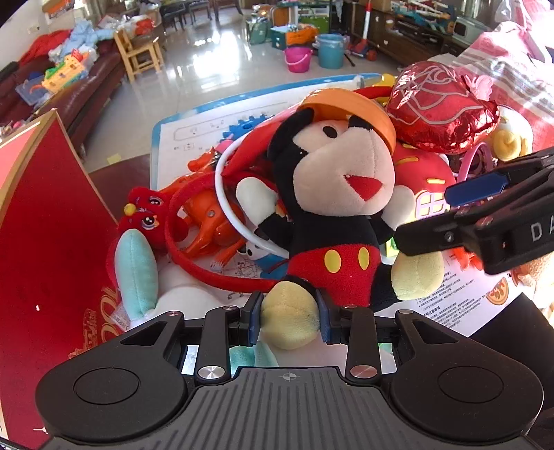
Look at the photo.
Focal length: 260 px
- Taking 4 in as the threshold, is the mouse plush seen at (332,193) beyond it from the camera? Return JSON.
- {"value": true}
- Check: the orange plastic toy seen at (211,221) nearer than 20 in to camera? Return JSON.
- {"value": true}
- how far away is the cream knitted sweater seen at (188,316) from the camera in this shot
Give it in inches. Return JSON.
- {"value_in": null}
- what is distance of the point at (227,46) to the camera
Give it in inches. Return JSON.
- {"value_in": 83.0}
